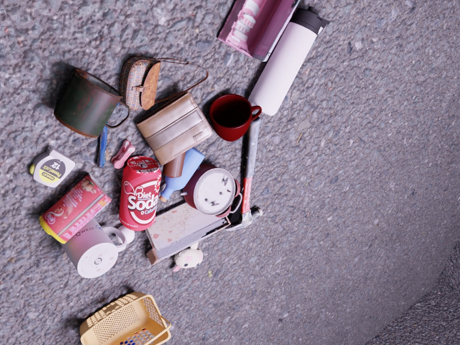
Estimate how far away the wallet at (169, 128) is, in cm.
83.4
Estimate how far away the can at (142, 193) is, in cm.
87.8
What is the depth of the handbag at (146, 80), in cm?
80.5
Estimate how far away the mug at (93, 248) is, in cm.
86.2
